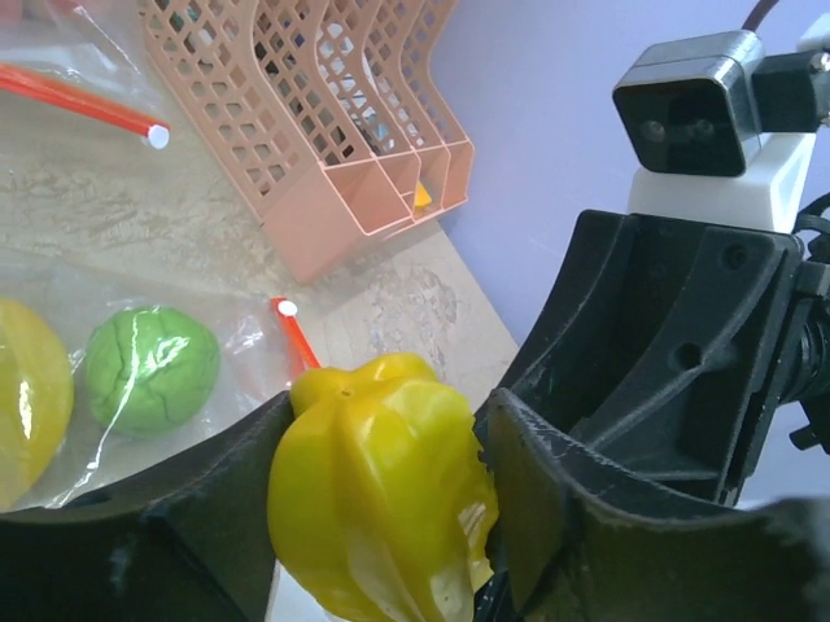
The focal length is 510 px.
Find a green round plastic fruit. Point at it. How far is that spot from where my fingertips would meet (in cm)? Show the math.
Where the fingertips would meet: pixel (393, 400), depth ≈ 14.8 cm
Green round plastic fruit: pixel (151, 363), depth ≈ 25.6 cm
Forward = object depth − fingertip depth = 25.6 − 14.8 = 10.8 cm
Right of the fingertips ≈ -13.0 cm
Down from the fingertips ≈ 0.0 cm
Total distance = √(forward² + right² + down²) = √(10.8² + (-13.0)² + 0.0²) = 16.9 cm
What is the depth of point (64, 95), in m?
0.265
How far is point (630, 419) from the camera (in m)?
0.145
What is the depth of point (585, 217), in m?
0.194
